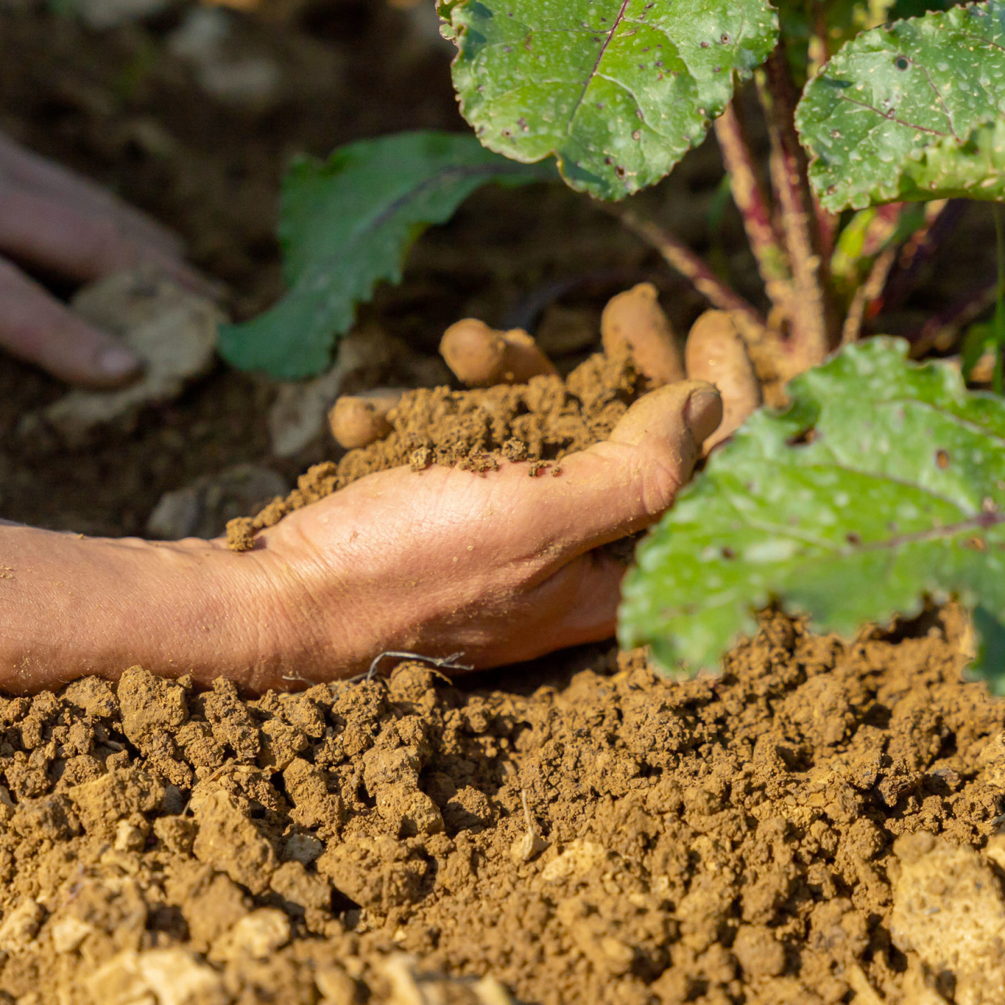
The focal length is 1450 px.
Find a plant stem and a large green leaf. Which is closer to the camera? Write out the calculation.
Plant stem: pixel (797, 216), depth ≈ 40.0 cm
Large green leaf: pixel (356, 237), depth ≈ 44.1 cm
Depths: 40.0 < 44.1
Closer to the camera: plant stem
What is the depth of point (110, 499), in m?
0.431
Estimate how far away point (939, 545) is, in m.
0.296
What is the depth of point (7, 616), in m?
0.343
